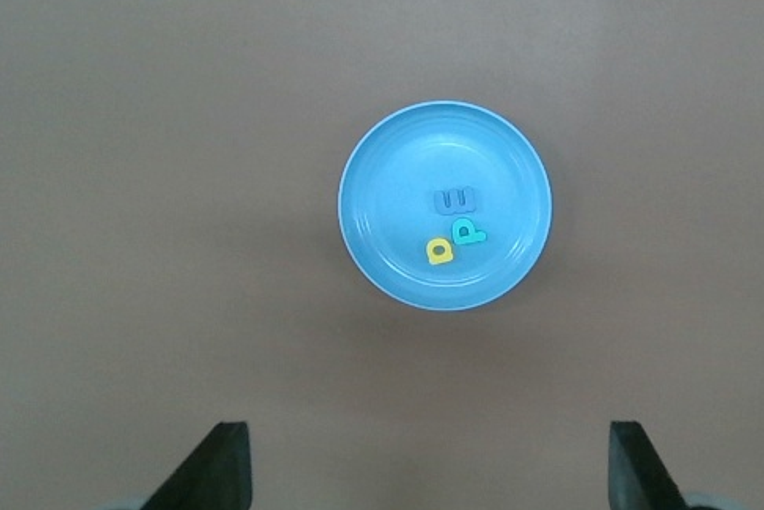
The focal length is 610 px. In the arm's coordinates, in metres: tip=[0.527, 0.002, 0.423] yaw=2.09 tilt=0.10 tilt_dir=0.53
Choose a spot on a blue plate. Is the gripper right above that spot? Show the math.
Blue plate: at (445, 197)
Where the gripper would land: (459, 184)
Gap right in the picture ≈ -0.013 m
Gap up in the picture ≈ -0.013 m
Picture right, in the arm's axes = (cos(yaw), sin(yaw)) = (cos(2.09), sin(2.09)) = (-0.496, 0.868)
Picture up, in the arm's axes = (-sin(yaw), cos(yaw)) = (-0.868, -0.496)
Move = gap right × picture right + gap up × picture up = -0.013 × (-0.496, 0.868) + (-0.013) × (-0.868, -0.496) = (0.018, -0.005) m
New position = tip + move = (0.527, 0.002) + (0.018, -0.005) = (0.545, -0.003) m
Distance to move = √(0.018² + (-0.005)²) = 0.019 m
Lined up (within 0.02 m)? 0.019 < 0.02, so yes
